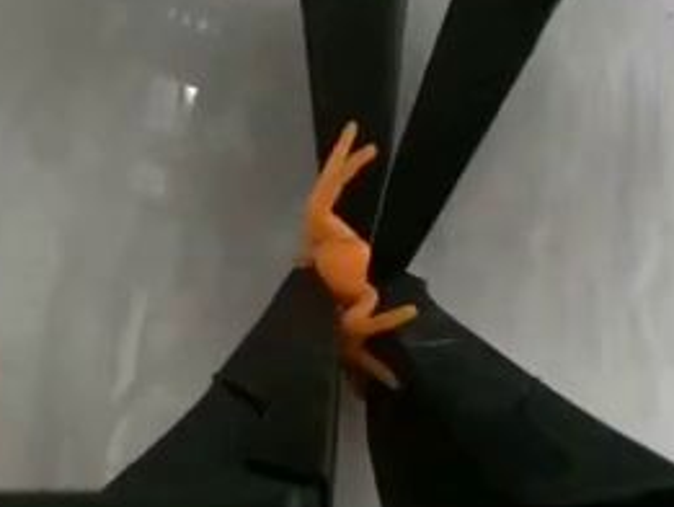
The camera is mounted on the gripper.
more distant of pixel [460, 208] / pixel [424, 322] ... Pixel [460, 208].
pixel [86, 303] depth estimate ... 11.2 cm.
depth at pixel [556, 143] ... 13.5 cm.
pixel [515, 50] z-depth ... 10.0 cm.
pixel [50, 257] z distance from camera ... 11.4 cm.
